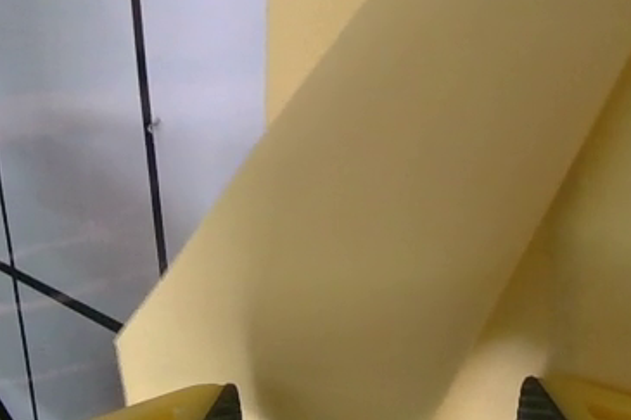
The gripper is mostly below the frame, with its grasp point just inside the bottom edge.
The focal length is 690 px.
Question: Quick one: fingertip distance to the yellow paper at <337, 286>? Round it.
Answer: It measures 2 cm.

